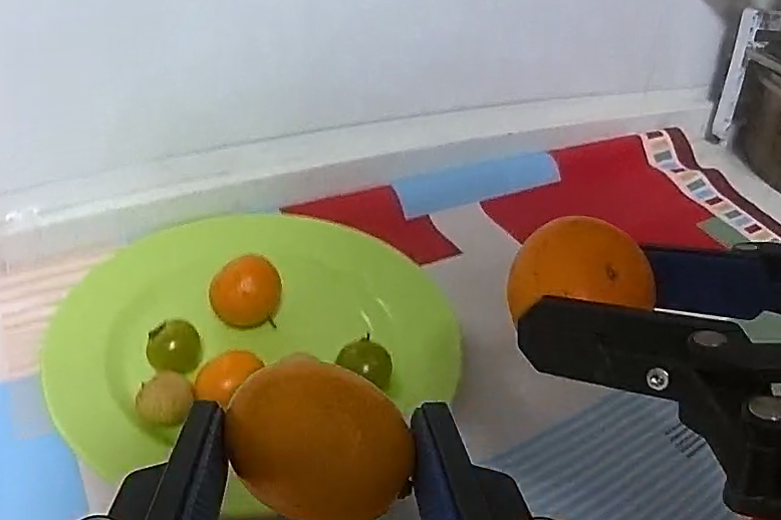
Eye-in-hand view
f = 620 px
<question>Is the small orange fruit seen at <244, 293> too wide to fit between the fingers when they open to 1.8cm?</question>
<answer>Yes.</answer>
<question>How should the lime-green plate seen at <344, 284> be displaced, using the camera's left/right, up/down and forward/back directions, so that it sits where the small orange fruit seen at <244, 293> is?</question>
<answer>Left by 5.4cm / down by 0.3cm / back by 4.0cm.</answer>
